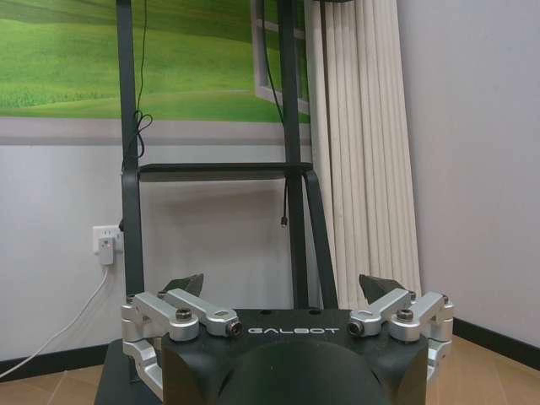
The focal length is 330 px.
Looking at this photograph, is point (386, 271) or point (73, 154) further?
point (386, 271)

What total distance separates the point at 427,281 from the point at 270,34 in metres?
1.085

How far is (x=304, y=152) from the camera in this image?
1248 millimetres

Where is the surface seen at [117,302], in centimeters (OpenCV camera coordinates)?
(-46.1, 30.1, 102.5)

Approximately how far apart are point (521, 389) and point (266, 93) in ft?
3.723

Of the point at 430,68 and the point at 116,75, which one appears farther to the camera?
the point at 430,68

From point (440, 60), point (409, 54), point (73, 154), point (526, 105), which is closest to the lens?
point (526, 105)

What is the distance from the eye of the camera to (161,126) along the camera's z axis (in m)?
1.093

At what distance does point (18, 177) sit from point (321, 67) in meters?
1.016

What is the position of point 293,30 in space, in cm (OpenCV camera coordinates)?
(9.3, -60.0, 112.4)

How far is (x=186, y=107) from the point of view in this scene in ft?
3.666

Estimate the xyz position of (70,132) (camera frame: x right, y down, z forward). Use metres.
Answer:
(-0.602, -0.228, 1.010)

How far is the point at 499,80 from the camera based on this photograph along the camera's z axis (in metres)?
0.934

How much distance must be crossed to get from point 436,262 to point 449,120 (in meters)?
0.498

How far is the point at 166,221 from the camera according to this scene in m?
1.097

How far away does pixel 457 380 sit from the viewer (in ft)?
2.800

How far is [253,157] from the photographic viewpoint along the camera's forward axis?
116.5cm

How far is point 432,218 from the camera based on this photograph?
3.881 feet

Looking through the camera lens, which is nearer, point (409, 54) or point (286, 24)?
point (286, 24)

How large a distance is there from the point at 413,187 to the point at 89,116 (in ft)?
3.790

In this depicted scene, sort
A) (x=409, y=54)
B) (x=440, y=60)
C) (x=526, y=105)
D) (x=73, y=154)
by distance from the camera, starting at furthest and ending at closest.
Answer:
(x=409, y=54), (x=440, y=60), (x=73, y=154), (x=526, y=105)

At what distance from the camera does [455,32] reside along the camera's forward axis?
1.052 meters

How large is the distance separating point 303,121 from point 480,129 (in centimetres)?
57.7
